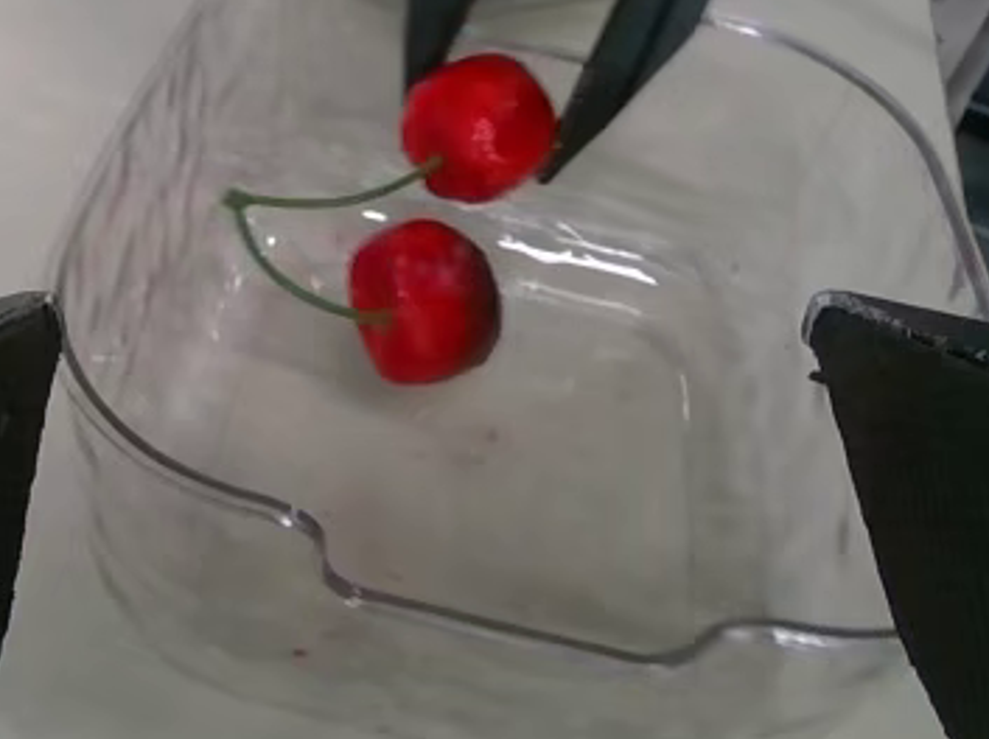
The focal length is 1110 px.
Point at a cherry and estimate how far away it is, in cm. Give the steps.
Location: (477, 116)
Edges: (439, 68), (516, 184)
Apparent size = sqrt((516 - 439)^2 + (184 - 68)^2) = 139 px
True size ≈ 2.9 cm
Distance = focal length * true size / apparent size = 1110 * 2.9 / 139 = 23.2 cm
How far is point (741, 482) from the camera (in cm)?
25.0
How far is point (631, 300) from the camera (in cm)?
28.3
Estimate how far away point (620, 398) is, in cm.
26.1
